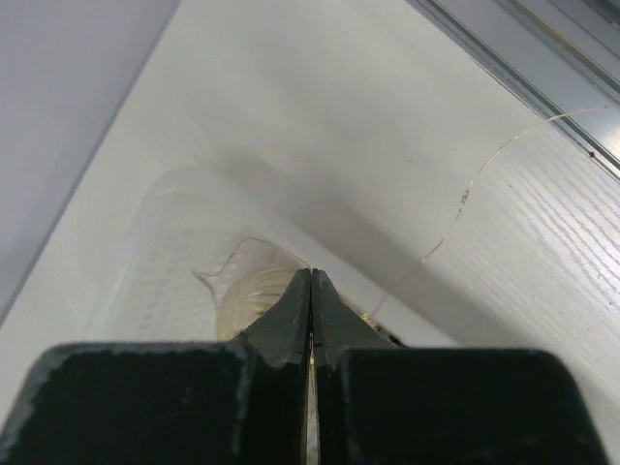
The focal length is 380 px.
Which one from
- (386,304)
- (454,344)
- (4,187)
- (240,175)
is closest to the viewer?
(386,304)

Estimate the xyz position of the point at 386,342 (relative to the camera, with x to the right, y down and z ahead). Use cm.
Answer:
(1.5, 2.3, 8.0)

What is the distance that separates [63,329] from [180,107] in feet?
0.97

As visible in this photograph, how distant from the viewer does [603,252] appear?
0.22m

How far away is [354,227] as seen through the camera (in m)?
0.27

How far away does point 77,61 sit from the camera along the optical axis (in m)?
0.30

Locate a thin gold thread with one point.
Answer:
(465, 194)

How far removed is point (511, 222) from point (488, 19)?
130mm

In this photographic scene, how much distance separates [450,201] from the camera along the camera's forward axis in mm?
247

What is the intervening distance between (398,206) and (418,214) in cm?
1.4

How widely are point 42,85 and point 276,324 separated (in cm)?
32.0

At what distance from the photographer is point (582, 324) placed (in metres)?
0.23

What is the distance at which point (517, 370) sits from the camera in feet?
0.11

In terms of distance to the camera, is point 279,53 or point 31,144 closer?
point 279,53

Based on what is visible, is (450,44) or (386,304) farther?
(450,44)

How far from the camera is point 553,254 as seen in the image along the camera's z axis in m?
0.23

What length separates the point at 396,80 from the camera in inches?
9.84

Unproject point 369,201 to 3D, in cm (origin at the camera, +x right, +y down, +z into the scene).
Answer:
(3.9, -2.4, 26.8)
